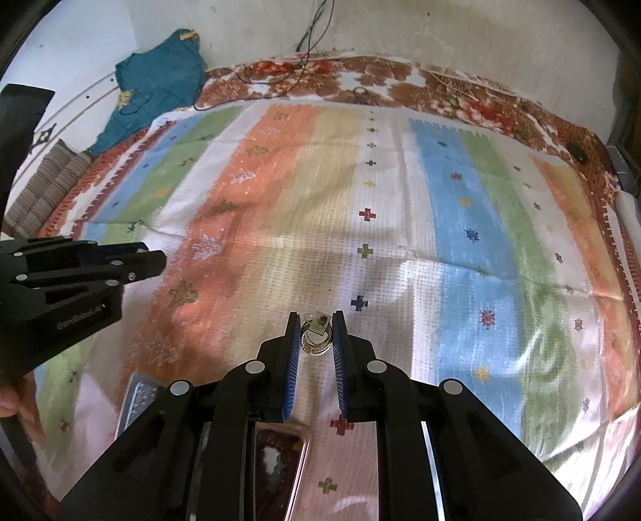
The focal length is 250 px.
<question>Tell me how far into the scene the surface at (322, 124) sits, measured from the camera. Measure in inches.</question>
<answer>16.5</answer>
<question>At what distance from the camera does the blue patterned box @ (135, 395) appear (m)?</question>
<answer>0.127</answer>
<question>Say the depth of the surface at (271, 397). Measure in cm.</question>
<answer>6.8</answer>
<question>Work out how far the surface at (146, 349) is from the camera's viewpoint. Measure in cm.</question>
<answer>19.6</answer>
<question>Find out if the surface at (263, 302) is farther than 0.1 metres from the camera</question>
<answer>Yes</answer>
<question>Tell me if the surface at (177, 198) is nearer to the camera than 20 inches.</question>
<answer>Yes</answer>
